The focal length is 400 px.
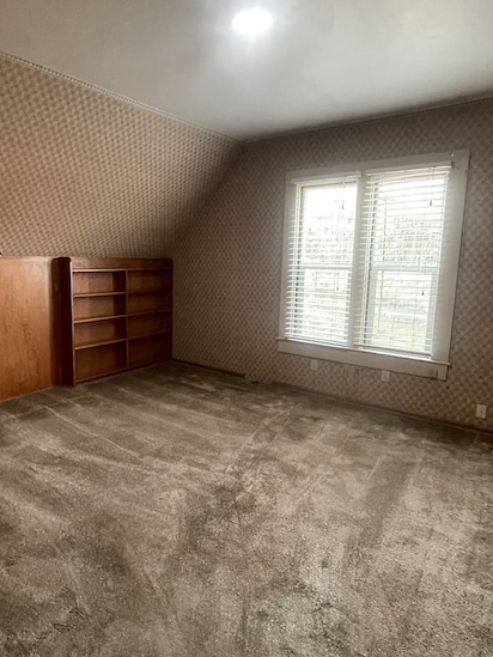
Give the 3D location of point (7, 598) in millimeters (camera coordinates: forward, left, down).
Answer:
(1575, 984, 1102)

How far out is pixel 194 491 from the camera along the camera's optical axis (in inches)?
95.1

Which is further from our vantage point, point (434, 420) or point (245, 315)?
point (245, 315)

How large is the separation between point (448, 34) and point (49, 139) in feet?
8.45

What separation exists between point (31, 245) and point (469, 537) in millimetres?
3927

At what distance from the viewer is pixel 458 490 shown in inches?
103

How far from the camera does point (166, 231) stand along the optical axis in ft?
15.5

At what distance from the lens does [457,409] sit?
139 inches

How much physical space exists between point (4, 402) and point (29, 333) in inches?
27.6

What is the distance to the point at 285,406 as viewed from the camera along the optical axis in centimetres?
386

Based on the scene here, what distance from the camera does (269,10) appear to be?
190 centimetres

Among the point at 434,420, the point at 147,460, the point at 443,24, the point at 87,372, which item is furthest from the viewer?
the point at 87,372

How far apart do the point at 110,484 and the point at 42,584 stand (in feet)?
2.55

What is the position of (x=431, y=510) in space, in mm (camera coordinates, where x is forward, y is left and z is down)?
(2402, -1012, 1012)

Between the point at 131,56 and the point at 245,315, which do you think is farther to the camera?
the point at 245,315

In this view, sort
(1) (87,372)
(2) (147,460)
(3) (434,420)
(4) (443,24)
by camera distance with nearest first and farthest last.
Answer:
(4) (443,24) < (2) (147,460) < (3) (434,420) < (1) (87,372)

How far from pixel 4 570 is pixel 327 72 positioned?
3293 mm

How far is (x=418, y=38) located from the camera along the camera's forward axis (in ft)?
7.44

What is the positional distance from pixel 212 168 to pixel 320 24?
231cm

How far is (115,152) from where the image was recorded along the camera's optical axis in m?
3.22

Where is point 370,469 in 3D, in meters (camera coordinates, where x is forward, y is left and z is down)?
(2.80, -0.80, 0.93)

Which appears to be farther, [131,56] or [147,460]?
[147,460]

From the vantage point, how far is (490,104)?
3.15m
